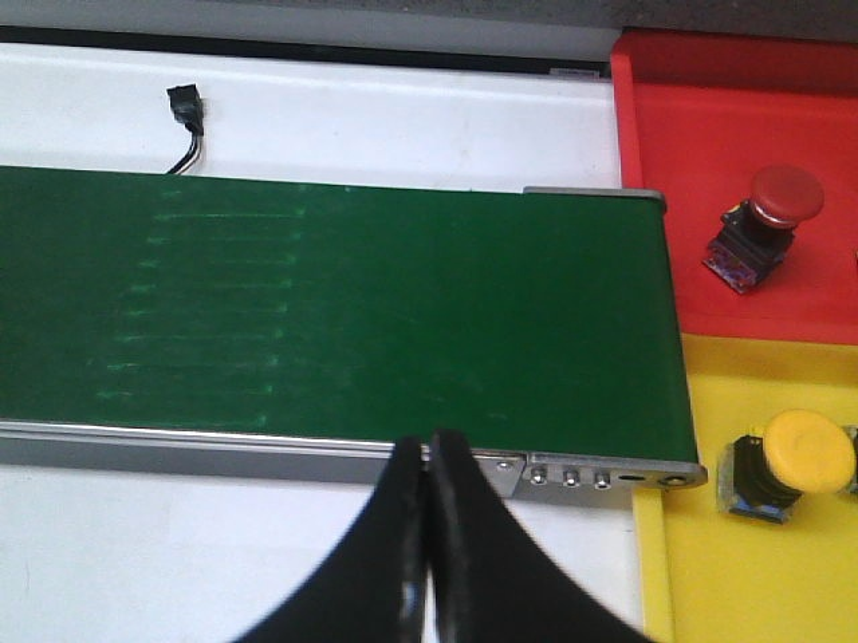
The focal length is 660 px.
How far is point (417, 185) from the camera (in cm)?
45.9
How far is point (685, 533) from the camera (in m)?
0.342
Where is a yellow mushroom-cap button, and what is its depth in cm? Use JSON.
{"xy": [809, 452], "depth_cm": 28.7}
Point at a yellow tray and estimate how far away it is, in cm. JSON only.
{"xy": [725, 576], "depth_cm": 33.1}
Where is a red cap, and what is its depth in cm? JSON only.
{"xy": [787, 197], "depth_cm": 35.3}
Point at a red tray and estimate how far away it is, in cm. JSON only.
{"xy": [713, 107], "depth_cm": 49.1}
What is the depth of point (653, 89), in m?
0.499
